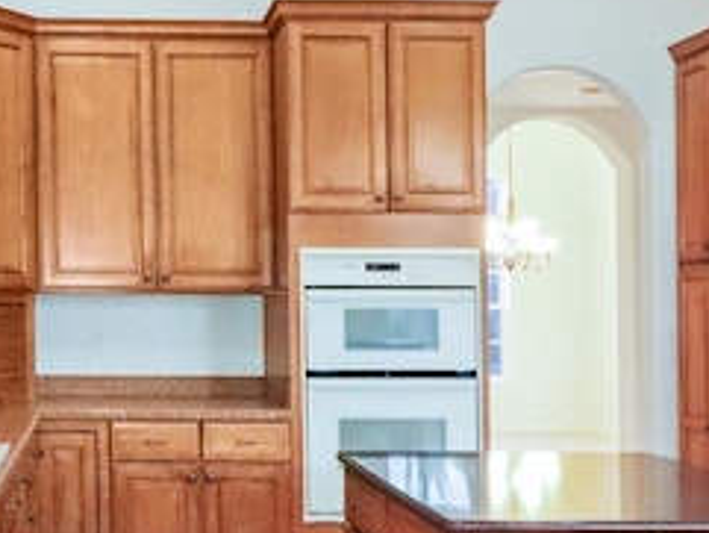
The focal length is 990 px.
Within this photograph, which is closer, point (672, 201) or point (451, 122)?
point (451, 122)

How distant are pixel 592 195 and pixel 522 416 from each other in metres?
2.09

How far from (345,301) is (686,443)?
171cm

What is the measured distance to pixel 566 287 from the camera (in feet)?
31.3

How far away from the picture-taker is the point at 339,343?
4.06 metres

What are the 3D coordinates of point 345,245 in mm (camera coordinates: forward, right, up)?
(4110, -53, 79)

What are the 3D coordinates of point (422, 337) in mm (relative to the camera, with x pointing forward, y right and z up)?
(4130, 254, -291)

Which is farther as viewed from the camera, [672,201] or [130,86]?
[672,201]

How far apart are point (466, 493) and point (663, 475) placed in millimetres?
581

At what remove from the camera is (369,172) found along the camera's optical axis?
416 centimetres

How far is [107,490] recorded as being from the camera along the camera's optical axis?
12.7 feet

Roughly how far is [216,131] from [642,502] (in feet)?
8.54

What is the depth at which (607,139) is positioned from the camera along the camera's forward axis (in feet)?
19.4

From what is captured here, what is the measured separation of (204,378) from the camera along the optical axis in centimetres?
461

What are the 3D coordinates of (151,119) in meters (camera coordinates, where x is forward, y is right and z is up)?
(4.24, -0.88, 0.63)

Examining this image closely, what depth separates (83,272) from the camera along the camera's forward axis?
13.6 ft

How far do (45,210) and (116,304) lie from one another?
2.01ft

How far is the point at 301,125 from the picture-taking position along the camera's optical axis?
162 inches

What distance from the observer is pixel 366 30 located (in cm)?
416

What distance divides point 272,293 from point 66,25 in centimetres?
145
